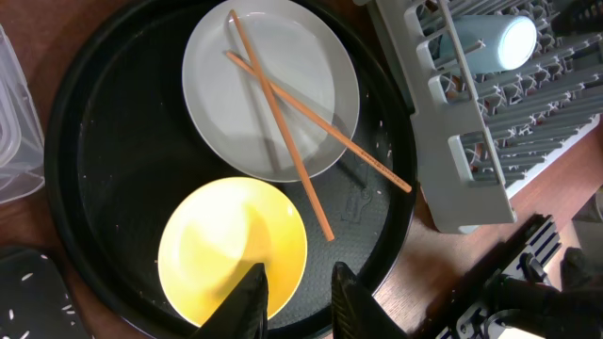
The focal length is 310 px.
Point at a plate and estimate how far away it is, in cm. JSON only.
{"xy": [236, 229], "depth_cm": 28.7}
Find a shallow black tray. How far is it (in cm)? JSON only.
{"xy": [130, 158], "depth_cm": 25.6}
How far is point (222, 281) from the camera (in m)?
0.277
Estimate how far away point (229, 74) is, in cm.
29.9
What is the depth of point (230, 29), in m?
0.298
